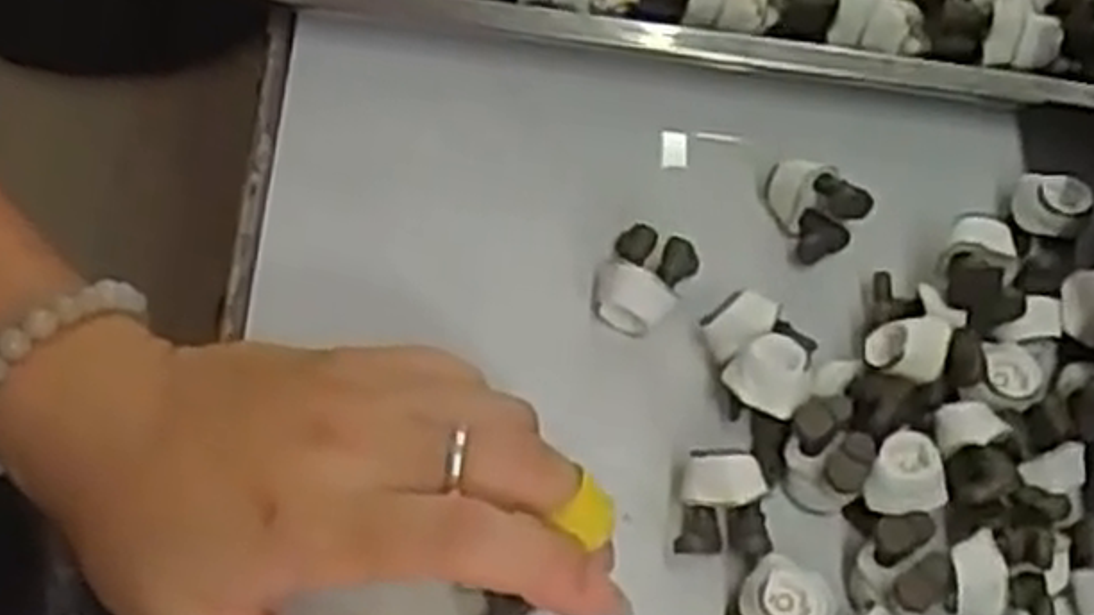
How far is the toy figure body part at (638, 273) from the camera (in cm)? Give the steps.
Endpoints: (676, 235), (617, 332)
True span ~ 3.3 cm
Span in the image = sqrt((676 - 617)**2 + (332 - 235)**2) = 114 px
Focal length ~ 1350 px
Depth = focal length * true span / span in the image = 1350 * 3.3 / 114 = 39.1 cm
